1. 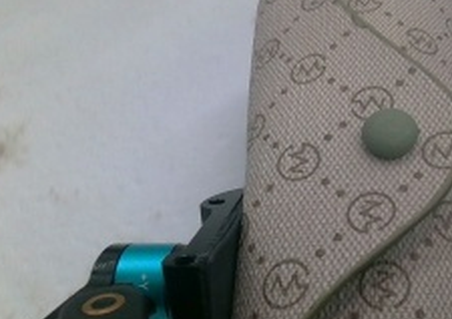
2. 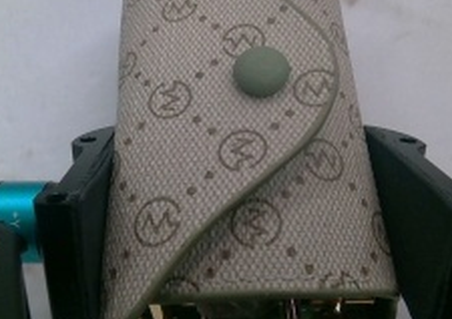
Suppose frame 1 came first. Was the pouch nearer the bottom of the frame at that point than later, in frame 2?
yes
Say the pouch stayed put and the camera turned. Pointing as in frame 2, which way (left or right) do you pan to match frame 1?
left
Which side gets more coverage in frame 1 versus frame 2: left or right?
left
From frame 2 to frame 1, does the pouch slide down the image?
yes
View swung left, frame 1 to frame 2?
no
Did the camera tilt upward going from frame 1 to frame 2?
no
